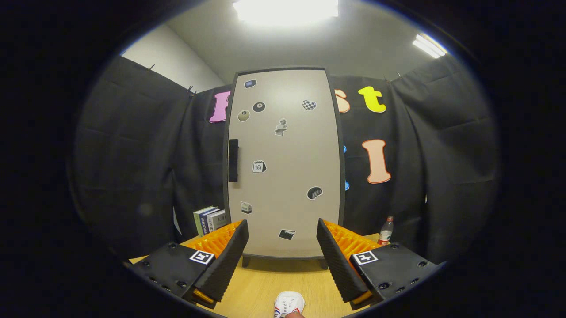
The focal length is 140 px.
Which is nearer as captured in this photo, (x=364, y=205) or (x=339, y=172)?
(x=339, y=172)

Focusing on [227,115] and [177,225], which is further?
[177,225]

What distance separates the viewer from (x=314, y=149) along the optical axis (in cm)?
41.9

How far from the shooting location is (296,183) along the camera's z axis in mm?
421

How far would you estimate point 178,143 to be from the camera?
3.400 feet

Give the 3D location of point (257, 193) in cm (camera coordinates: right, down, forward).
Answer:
(-9.1, 10.1, 43.2)

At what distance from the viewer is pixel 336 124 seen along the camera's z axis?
41.4 centimetres

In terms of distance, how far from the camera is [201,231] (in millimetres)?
575

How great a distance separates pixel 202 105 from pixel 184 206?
3.409 feet

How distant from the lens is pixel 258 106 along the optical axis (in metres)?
0.45

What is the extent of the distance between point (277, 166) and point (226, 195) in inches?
8.05

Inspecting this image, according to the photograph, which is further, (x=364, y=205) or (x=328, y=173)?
(x=364, y=205)

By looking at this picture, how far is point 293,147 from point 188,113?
1.23 metres

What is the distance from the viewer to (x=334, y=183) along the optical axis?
408 millimetres

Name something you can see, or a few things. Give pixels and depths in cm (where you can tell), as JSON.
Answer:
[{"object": "dark vertical handle", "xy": [233, 160], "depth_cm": 42.1}, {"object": "red label", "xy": [384, 242], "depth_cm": 48.0}, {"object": "white shoe", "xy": [289, 303]}, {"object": "wooden table", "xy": [261, 282]}, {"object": "shoe cabinet", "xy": [285, 163], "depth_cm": 42.7}]

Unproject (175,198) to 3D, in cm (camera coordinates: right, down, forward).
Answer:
(-103.0, 36.3, 101.3)

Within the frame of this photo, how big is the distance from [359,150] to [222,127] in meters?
0.97

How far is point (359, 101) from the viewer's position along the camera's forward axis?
0.81 m
